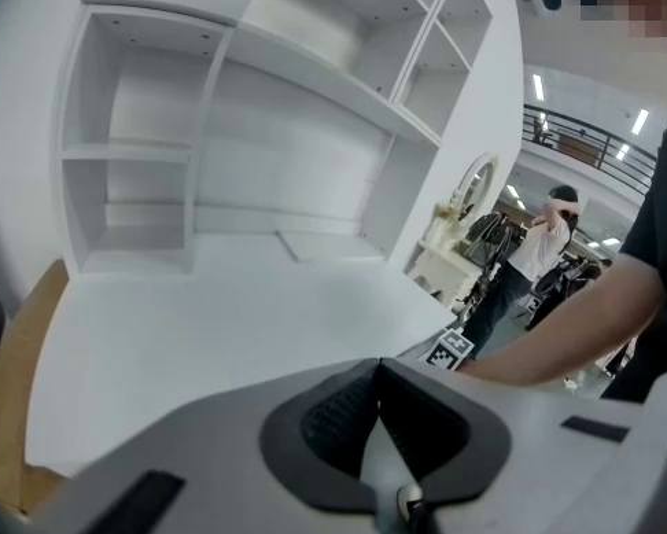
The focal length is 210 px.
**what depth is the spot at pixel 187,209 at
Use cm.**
~38.2 cm

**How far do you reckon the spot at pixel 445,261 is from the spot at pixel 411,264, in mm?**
~301 mm

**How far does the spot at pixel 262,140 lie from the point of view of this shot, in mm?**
~571 mm

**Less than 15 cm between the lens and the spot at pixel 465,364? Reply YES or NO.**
NO

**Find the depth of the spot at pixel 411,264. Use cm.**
~147.7 cm

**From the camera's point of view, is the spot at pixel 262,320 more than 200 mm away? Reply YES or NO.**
YES

